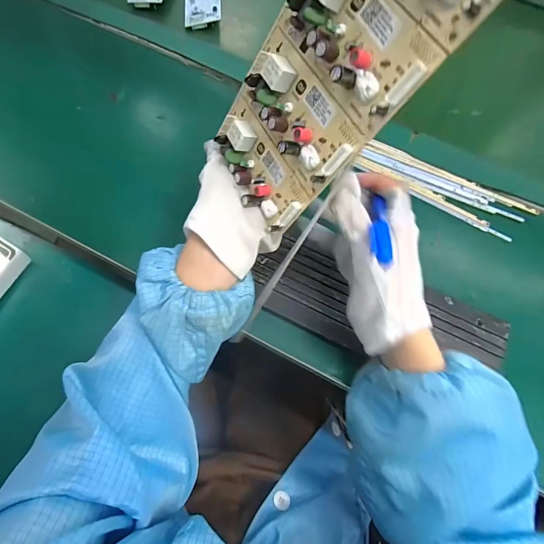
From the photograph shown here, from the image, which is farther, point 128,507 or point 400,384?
point 400,384

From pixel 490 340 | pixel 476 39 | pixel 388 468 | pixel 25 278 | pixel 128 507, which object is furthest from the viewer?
pixel 476 39

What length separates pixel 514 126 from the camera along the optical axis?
24.00 inches

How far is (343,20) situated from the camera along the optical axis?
0.219m

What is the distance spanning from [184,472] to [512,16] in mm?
841

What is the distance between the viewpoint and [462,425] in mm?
248

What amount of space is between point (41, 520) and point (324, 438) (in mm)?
357

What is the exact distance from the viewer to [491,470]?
0.252 m

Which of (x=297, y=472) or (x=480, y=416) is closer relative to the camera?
(x=480, y=416)

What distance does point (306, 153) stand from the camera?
252 millimetres

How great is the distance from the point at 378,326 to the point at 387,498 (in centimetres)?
15.0

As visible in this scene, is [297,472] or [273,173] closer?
[273,173]

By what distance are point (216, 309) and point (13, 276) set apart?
0.918ft

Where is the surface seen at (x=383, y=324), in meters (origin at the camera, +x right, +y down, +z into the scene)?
(0.079, 0.038, 0.257)

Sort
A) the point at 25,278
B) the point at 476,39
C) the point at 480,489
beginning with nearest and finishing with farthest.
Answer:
the point at 480,489, the point at 25,278, the point at 476,39

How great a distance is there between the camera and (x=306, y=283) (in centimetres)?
36.2

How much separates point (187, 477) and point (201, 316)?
0.162m

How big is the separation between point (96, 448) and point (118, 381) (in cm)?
5.1

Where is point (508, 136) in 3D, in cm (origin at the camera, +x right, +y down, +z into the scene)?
(39.3, -22.6, 61.4)

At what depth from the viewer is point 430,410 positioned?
0.249 meters

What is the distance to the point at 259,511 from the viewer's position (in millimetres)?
392

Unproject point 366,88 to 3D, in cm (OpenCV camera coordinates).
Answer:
(5.6, -11.0, 21.4)

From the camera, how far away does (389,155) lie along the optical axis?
17.63 inches
